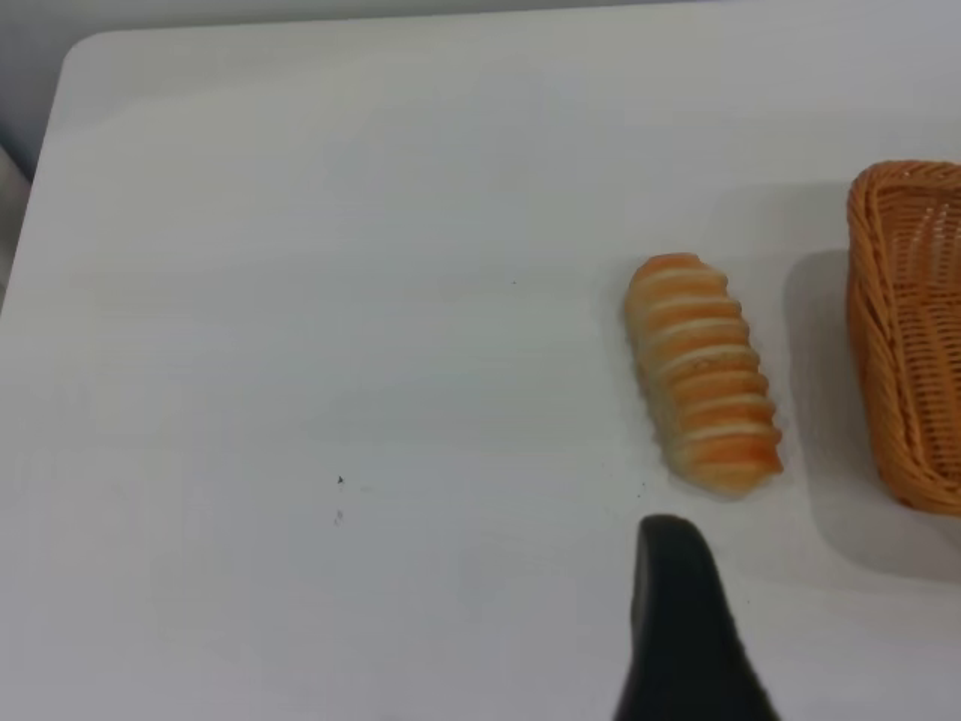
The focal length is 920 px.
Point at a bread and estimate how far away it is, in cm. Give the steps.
Position in the image: (704, 377)
Opposite edges: (645, 394), (757, 356)
Size in the image = √((757 - 645)² + (394 - 356)²) = 118 px
Actual size ≈ 6.4 cm
Distance = focal length × actual size / size in the image = 920 × 6.4 / 118 = 49.9 cm
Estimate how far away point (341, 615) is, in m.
0.474
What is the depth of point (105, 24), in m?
0.668
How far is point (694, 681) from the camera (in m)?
0.088
